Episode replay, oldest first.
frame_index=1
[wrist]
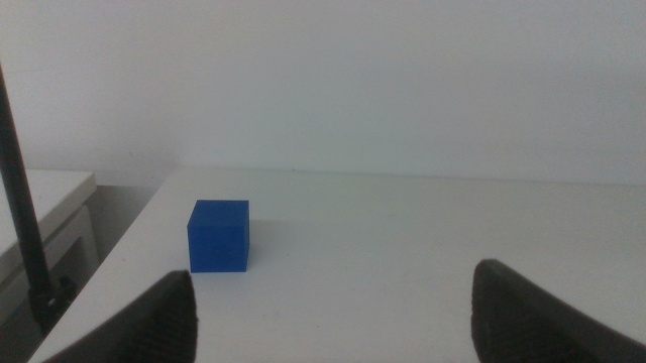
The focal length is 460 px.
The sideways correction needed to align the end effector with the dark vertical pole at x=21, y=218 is 29 cm left.
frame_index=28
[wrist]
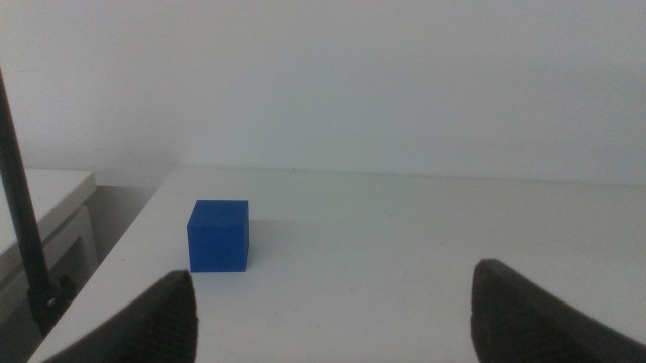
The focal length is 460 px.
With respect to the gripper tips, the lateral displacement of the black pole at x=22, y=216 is 29 cm left.
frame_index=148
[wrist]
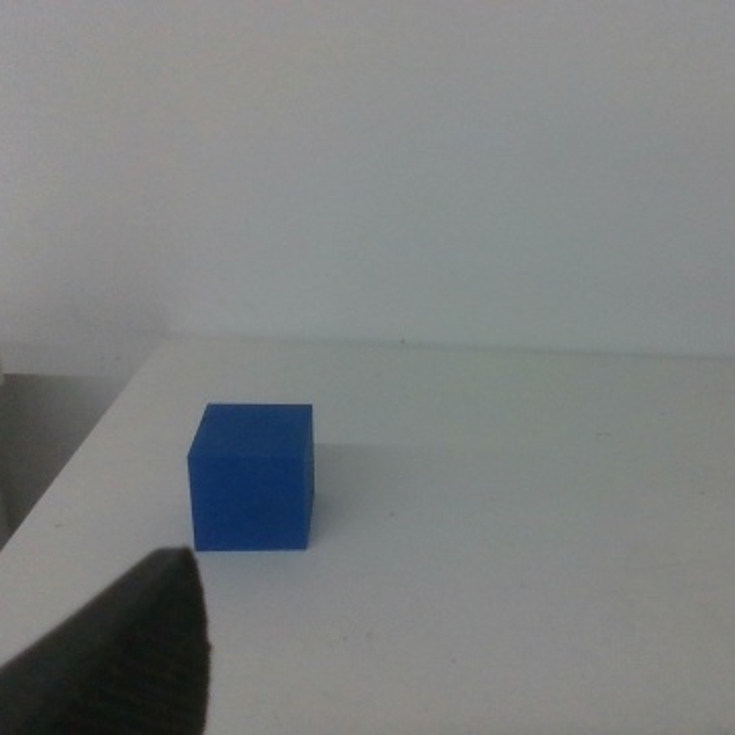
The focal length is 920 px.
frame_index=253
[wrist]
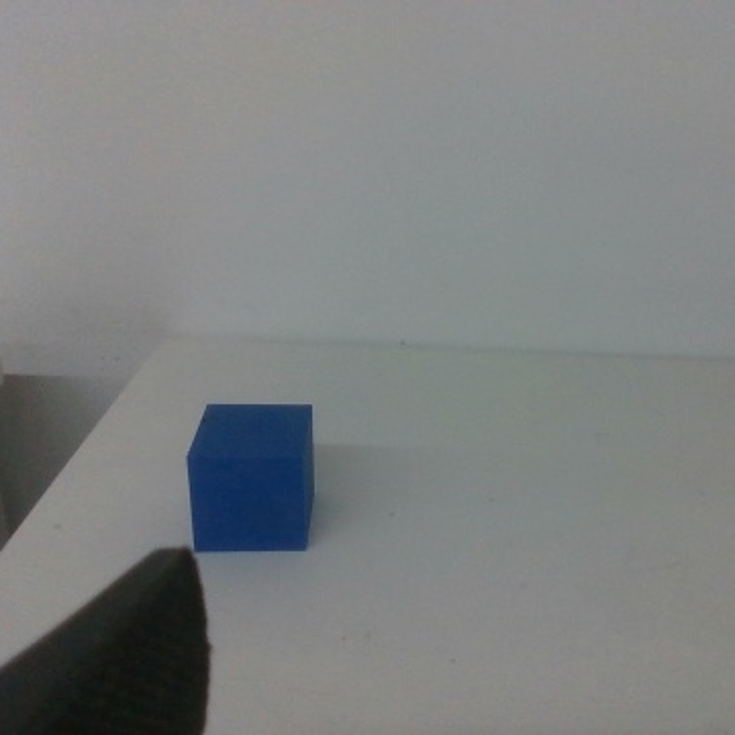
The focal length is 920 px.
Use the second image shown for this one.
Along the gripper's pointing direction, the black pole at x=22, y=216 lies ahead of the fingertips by 30 cm.
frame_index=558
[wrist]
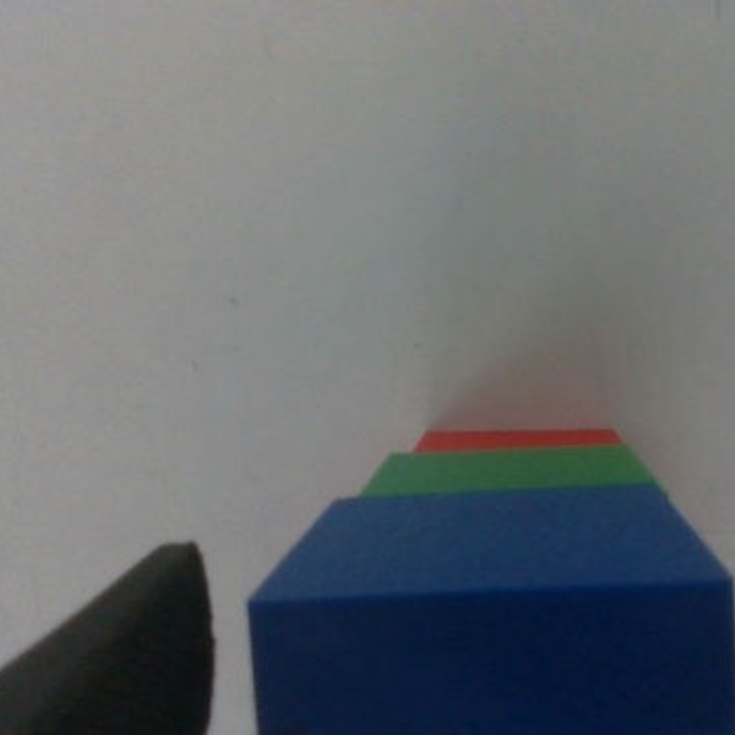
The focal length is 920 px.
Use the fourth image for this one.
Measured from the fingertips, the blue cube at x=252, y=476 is 32 cm away.
